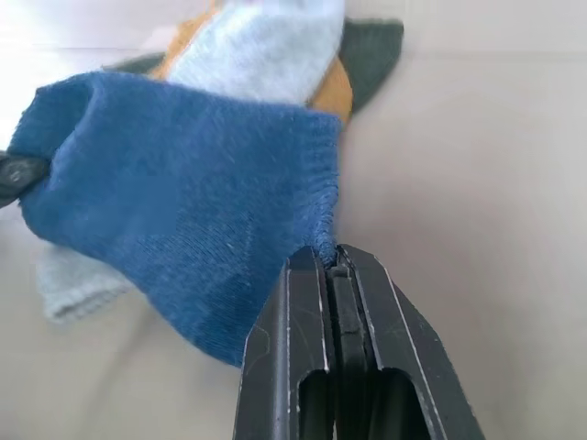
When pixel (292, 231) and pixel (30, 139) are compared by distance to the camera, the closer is pixel (292, 231).
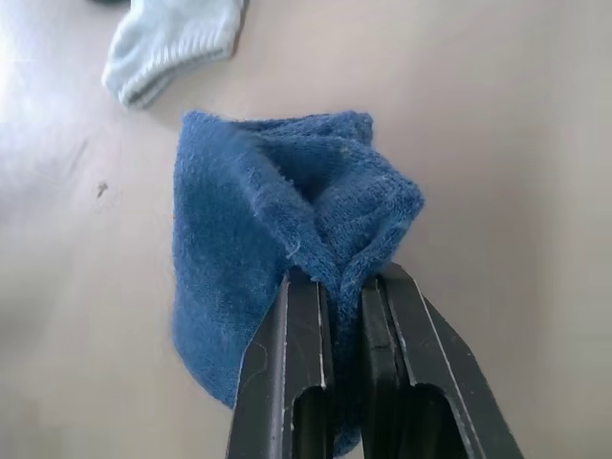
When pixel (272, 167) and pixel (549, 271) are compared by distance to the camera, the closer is pixel (272, 167).
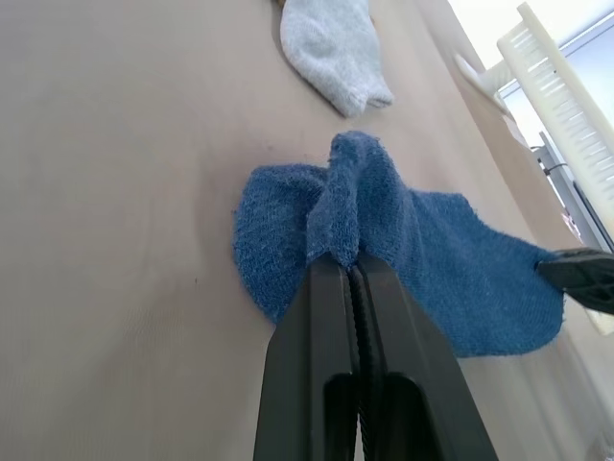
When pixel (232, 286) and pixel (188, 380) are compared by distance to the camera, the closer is pixel (188, 380).
